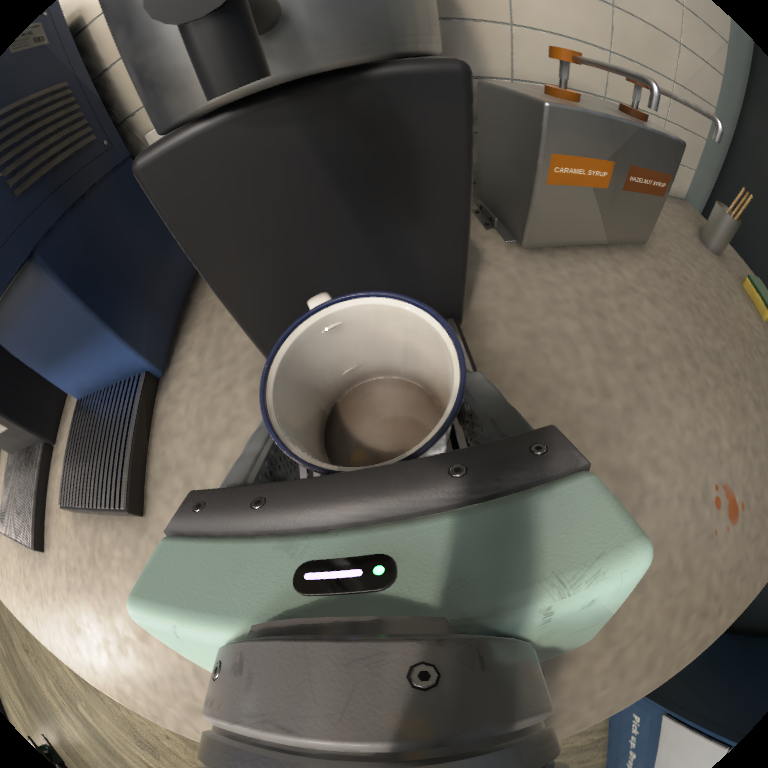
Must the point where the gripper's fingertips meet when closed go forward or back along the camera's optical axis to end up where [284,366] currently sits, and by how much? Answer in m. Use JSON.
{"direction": "back", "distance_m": 0.045}

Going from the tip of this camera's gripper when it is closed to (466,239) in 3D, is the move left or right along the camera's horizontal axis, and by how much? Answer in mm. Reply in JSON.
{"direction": "right", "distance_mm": 66}

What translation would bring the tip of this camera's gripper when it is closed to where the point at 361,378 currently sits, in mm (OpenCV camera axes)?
(-9, -6, 20)

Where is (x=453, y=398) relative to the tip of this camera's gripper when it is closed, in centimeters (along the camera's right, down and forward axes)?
(3.3, 0.3, -7.2)

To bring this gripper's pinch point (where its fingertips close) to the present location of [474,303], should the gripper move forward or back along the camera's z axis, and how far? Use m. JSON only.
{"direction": "forward", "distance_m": 0.124}

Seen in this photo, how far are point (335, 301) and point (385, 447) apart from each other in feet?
0.304

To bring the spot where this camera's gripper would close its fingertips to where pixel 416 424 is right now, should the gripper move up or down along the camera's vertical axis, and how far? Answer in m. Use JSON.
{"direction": "down", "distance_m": 0.023}

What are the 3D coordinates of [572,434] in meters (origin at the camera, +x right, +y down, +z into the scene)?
(0.165, 0.044, 0.229)

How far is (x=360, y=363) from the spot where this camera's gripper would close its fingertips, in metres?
0.018

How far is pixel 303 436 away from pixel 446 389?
3.09 inches

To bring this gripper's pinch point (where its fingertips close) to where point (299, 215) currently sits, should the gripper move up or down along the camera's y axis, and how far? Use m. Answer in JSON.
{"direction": "up", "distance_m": 0.105}

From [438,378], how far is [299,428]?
0.079 meters

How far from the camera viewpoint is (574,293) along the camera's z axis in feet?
0.984

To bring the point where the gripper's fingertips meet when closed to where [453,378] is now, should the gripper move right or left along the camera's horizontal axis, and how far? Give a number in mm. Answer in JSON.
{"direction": "right", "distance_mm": 34}

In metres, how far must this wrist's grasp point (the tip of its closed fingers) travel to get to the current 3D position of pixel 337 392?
0.028

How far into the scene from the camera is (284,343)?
5.47 inches

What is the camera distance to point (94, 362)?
0.265m

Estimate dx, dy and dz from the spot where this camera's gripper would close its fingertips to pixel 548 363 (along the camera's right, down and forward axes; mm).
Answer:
(165, -22, 78)

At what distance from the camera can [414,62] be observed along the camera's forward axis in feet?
0.294

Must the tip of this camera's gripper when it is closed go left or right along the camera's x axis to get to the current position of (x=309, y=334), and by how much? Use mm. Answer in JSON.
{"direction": "left", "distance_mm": 31}
